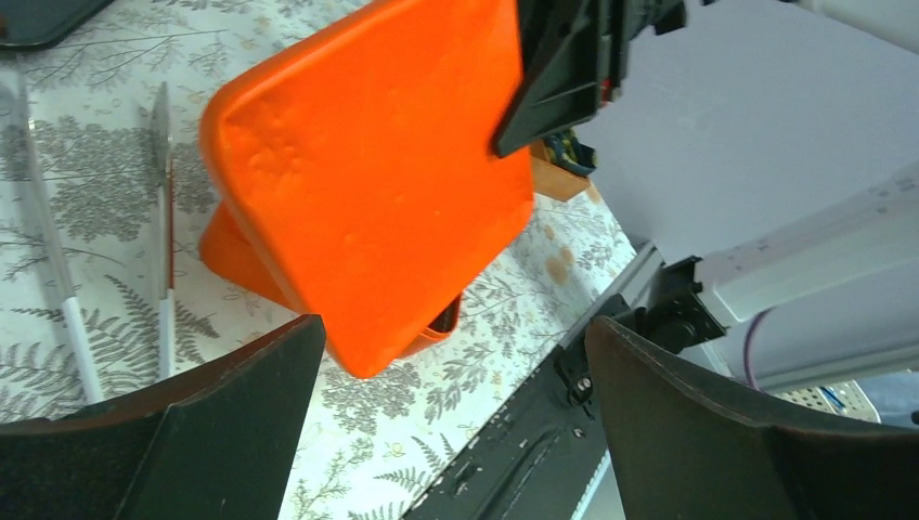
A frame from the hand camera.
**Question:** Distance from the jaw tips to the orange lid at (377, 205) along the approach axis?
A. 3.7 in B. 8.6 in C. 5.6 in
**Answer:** A

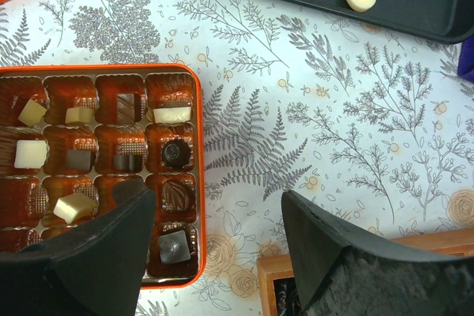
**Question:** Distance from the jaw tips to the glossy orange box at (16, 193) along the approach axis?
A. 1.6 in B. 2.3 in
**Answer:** B

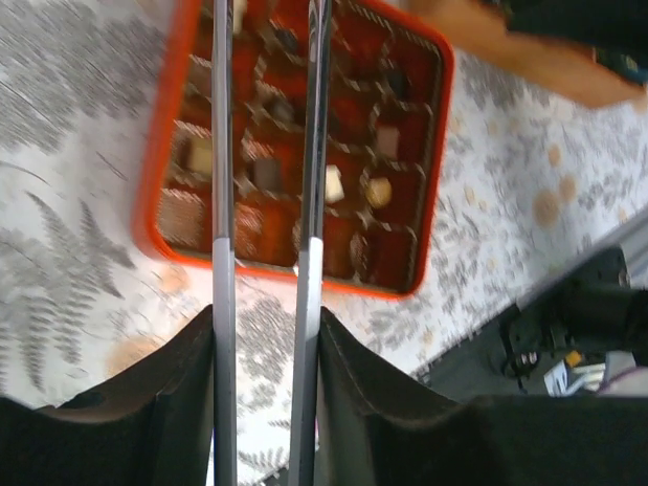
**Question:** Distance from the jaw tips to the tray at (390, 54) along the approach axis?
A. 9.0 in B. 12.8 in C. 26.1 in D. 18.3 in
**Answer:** A

